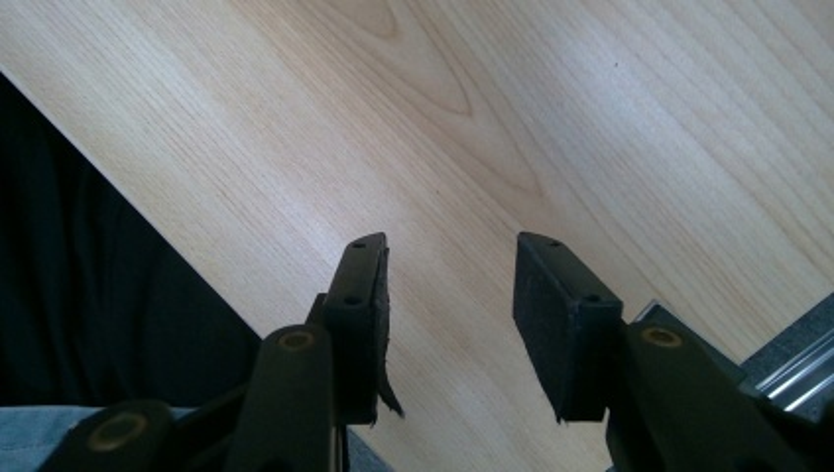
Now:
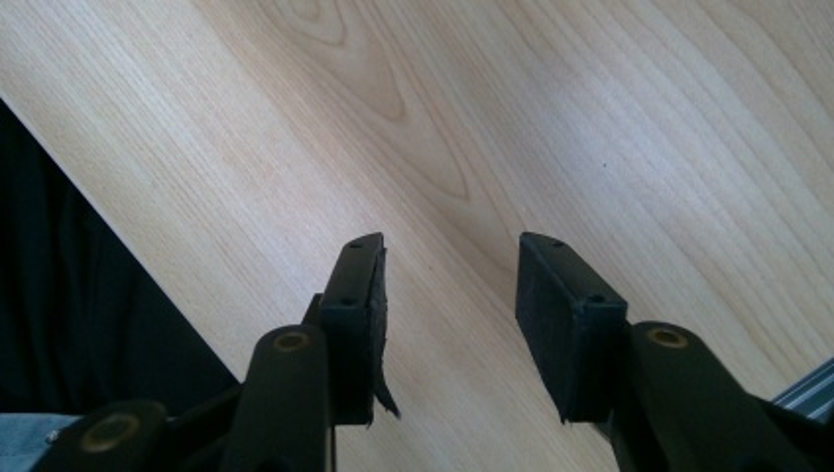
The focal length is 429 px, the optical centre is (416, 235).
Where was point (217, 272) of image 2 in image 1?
[239, 235]
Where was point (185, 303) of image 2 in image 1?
[210, 272]
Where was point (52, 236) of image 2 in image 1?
[70, 223]
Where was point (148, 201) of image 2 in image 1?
[161, 168]
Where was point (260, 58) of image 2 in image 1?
out of view
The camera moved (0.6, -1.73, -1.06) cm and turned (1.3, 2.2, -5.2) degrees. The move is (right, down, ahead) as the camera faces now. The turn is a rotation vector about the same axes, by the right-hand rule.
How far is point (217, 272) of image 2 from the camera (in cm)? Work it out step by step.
In image 1: (239, 235)
Lens distortion: small
With the camera's turn undone = (239, 235) rotated by (-1.3, -2.2, 5.2) degrees = (220, 228)
Parallax in y = 228 - 272 = -44 px
Pixels from centre = 228 - 235 = -7 px
Depth = (focal length * move down - pixels from centre * move ahead) / parallax = (429 * (-1.73) - (-7) * (-1.06)) / (-44) = (-742.17 - 7.42) / (-44) = -749.59 / (-44) = 17.0 cm
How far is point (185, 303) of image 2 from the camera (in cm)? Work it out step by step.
In image 1: (210, 272)
Lens distortion: small
With the camera's turn undone = (210, 272) rotated by (-1.3, -2.2, 5.2) degrees = (186, 263)
Parallax in y = 263 - 303 = -40 px
Pixels from centre = 263 - 235 = 28 px
Depth = (focal length * move down - pixels from centre * move ahead) / parallax = (429 * (-1.73) - 28 * (-1.06)) / (-40) = (-742.17 - (-29.68)) / (-40) = -712.49 / (-40) = 17.8 cm
